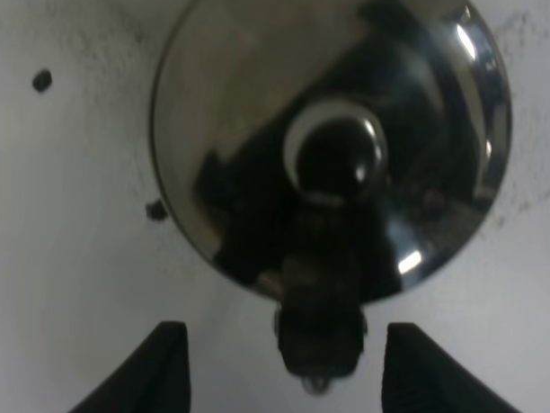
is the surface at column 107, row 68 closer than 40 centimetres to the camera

yes

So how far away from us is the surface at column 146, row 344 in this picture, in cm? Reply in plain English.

The depth of the surface at column 146, row 344 is 10.5 centimetres.

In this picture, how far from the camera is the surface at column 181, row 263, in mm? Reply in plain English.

The surface at column 181, row 263 lies at roughly 237 millimetres from the camera.

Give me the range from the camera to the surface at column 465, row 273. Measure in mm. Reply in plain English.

The camera is separated from the surface at column 465, row 273 by 225 millimetres.

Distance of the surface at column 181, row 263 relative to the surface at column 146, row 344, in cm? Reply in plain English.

The surface at column 146, row 344 and the surface at column 181, row 263 are 13.3 centimetres apart.

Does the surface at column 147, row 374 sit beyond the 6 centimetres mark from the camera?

yes

